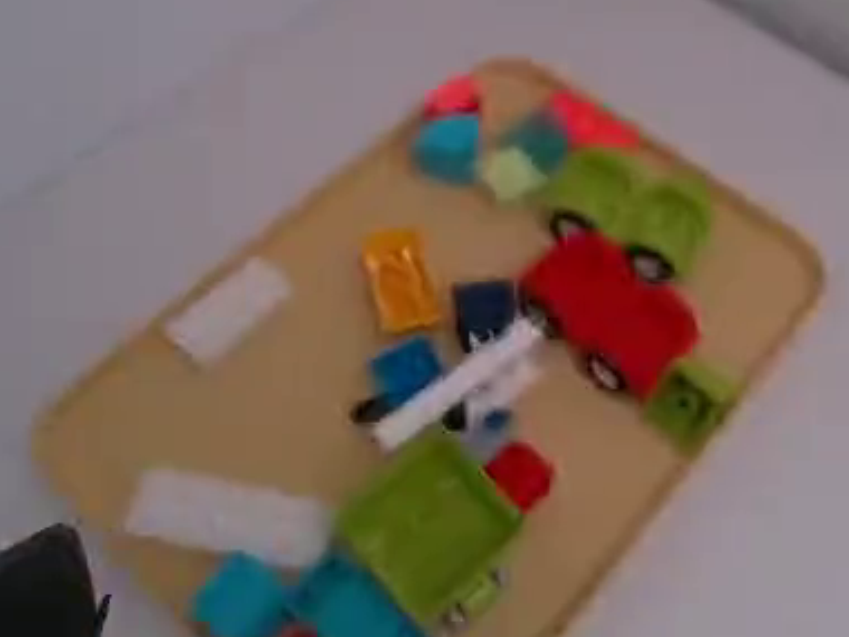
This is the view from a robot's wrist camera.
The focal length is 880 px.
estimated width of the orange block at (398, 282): 3.4 cm
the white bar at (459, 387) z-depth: 42.2 cm
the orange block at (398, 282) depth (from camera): 47.5 cm
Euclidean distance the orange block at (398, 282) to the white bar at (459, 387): 8.0 cm
